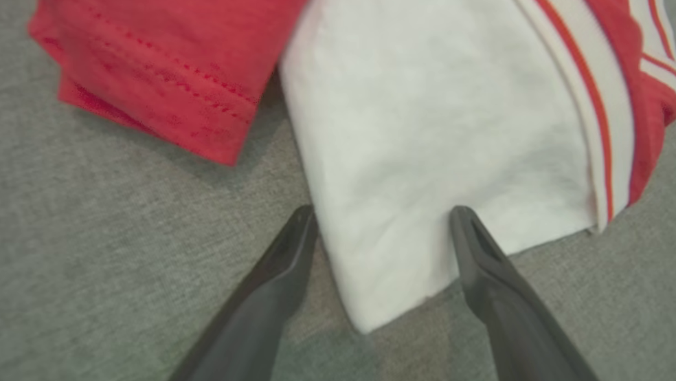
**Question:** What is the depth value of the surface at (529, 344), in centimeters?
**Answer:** 6.1 centimeters

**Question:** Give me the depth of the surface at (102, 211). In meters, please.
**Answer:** 0.085 meters

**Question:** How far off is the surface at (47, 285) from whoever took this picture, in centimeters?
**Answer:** 7.9 centimeters

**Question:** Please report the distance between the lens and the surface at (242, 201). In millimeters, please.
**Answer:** 91 millimeters

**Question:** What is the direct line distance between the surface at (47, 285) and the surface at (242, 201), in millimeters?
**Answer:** 46 millimeters

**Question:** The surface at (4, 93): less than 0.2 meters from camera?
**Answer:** yes

